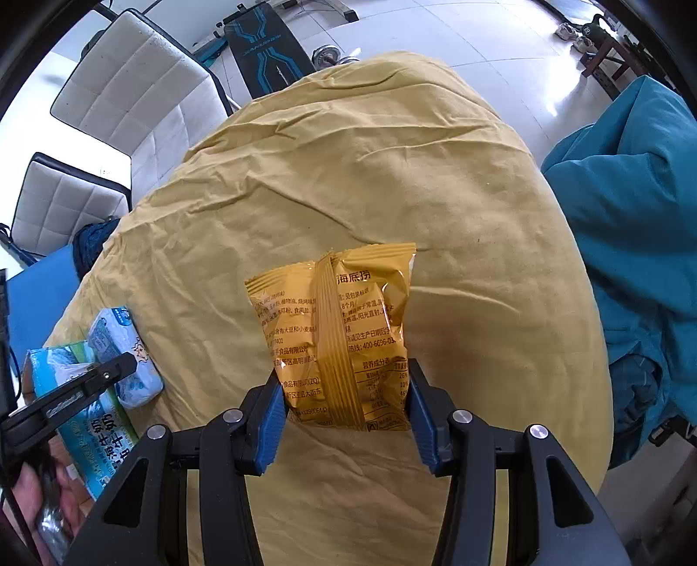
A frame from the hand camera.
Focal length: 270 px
Locate any cloth and estimate the distance from the camera (inches).
=> (348,153), 6in
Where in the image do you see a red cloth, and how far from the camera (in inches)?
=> No red cloth in this image.
What is the distance between the point at (494,261) and the yellow snack bag at (335,331), measured point to point? A rough figure will do.
=> 4in.
Distance from the point at (375,89) to the point at (290,273)? A rough figure will do.
=> 6in.
Of the two, the point at (532,337) and the point at (291,110), which is closest to the camera?
=> The point at (532,337).
